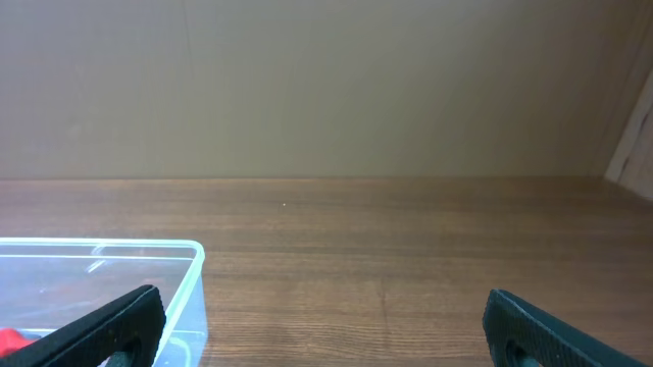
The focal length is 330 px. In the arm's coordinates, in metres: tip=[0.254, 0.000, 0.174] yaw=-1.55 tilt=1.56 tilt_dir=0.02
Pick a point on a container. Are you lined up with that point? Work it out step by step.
Container: pixel (64, 274)
Where the gripper would land, going straight down: below the picture
Error right in the picture ≈ -0.236 m
Error up in the picture ≈ 0.161 m
Picture right, in the arm's axes = (cos(yaw), sin(yaw)) = (cos(-1.55), sin(-1.55)) = (0.021, -1.000)
Picture up, in the arm's axes = (-sin(yaw), cos(yaw)) = (1.000, 0.021)
Move = error right × picture right + error up × picture up = -0.236 × (0.021, -1.000) + 0.161 × (1.000, 0.021) = (0.156, 0.239) m
Target = tip + move = (0.254, 0.000) + (0.156, 0.239) = (0.410, 0.239) m
Distance to move = √(0.156² + 0.239²) = 0.285 m
Lined up (within 0.02 m)? 0.285 ≥ 0.02, so no
